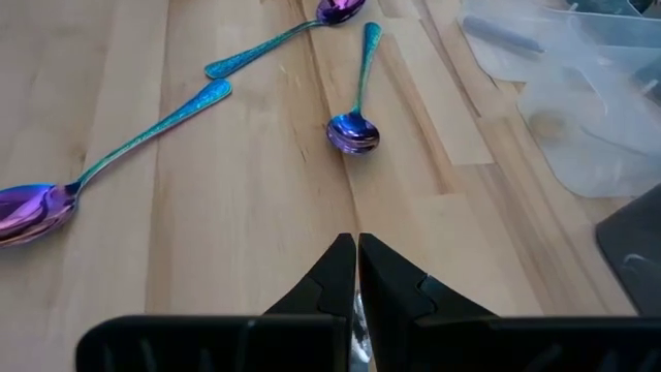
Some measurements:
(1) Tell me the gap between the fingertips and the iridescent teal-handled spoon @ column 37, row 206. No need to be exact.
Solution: 20 centimetres.
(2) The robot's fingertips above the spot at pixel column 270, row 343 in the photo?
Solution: Yes.
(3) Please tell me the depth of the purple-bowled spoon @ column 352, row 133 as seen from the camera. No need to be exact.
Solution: 25 centimetres.
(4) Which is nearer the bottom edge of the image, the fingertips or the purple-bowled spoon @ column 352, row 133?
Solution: The fingertips.
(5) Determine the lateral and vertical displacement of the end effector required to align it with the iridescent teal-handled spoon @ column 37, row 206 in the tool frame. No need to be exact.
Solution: Left 18 centimetres, then down 2 centimetres.
